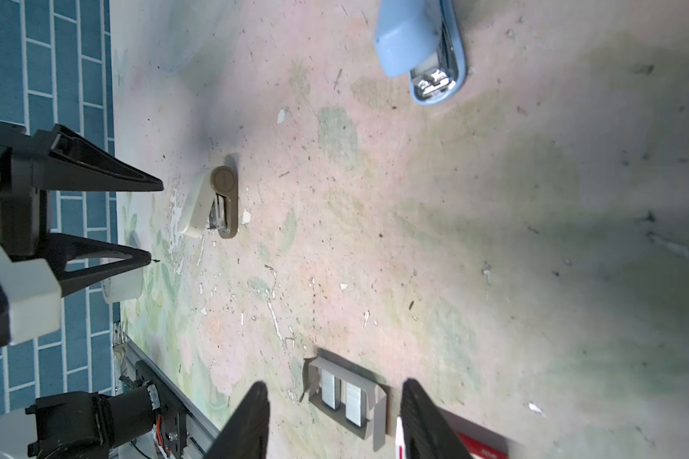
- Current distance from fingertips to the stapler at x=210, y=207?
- About 0.221m.
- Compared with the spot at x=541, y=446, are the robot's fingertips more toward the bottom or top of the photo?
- Top.
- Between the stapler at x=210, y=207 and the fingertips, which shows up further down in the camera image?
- The fingertips.
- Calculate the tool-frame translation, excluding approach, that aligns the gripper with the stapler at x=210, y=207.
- Left by 0.108m, down by 0.022m.
